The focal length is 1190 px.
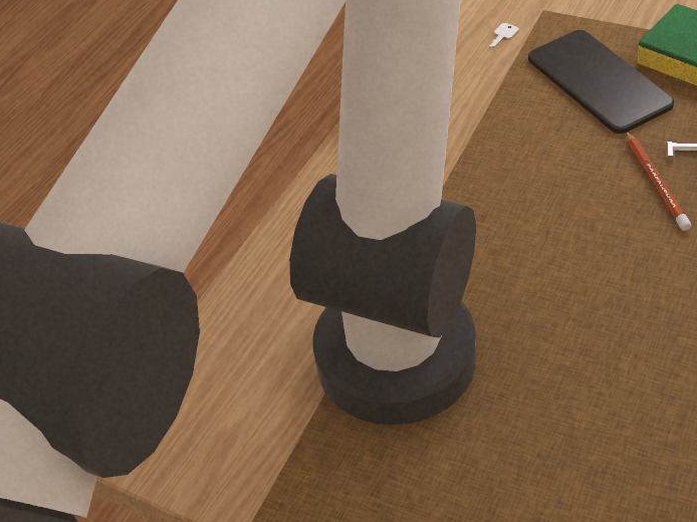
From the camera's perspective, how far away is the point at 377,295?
2.572ft

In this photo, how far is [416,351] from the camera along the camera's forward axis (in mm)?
851

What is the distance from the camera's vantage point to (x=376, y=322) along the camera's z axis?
0.824 m

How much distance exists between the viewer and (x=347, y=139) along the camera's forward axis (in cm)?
76.0

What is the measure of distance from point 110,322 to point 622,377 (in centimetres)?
50.8

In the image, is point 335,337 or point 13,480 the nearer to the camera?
point 13,480

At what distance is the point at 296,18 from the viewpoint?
22.34 inches

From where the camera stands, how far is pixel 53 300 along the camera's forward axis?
47.9cm

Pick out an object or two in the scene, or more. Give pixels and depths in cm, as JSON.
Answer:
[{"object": "pencil", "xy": [659, 184], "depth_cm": 100.0}, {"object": "hex key", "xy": [688, 148], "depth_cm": 103.1}, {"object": "phone", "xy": [601, 81], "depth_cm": 109.8}]

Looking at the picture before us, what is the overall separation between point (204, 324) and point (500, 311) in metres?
0.237

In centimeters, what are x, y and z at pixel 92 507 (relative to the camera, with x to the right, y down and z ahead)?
(-39.3, 37.9, 182.8)

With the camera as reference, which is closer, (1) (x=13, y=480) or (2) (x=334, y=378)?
(1) (x=13, y=480)

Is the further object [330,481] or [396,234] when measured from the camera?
[330,481]

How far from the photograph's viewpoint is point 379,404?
850 mm

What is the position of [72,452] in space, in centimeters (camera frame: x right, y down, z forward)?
(-11.2, 7.7, 48.1)

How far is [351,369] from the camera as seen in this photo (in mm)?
866

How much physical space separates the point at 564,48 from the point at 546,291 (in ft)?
0.992

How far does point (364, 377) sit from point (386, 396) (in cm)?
2.3
